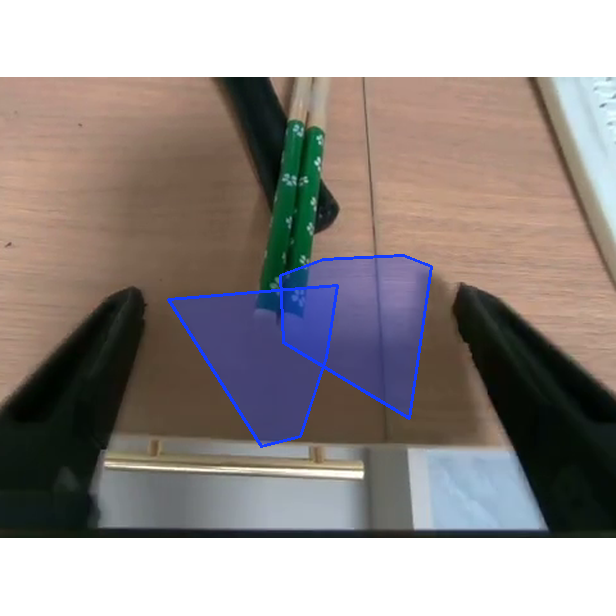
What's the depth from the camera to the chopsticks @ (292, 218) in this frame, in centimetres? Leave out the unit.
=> 14.7
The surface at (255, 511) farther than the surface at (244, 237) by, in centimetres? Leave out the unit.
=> 31.4
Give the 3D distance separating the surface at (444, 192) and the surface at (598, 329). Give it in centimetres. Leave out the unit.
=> 7.7
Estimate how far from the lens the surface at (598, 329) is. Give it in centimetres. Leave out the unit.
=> 16.4
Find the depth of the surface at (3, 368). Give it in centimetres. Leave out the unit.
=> 12.6
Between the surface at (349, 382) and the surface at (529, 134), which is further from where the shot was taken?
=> surface at (529, 134)
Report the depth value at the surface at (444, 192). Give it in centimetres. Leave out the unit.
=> 18.0
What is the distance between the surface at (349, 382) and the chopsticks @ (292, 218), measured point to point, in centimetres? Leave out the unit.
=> 6.0
